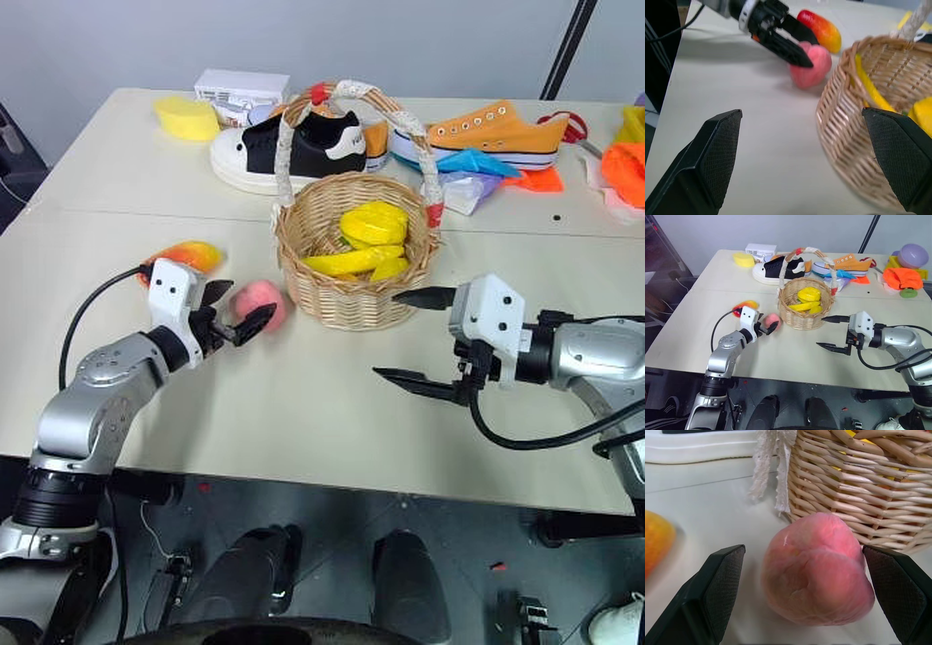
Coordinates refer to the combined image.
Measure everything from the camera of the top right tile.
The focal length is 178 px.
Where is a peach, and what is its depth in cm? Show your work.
Pixel: (815, 64)
Edge pixels: (800, 89), (819, 45)
Size in pixels = sqrt((819 - 800)**2 + (89 - 45)**2) = 48 px
Physical size ~ 7.0 cm
Depth = focal length * physical size / size in pixels = 178 * 7.0 / 48 = 26.0 cm
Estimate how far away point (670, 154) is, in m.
0.18
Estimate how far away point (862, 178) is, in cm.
17.7
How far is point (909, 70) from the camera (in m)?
0.28
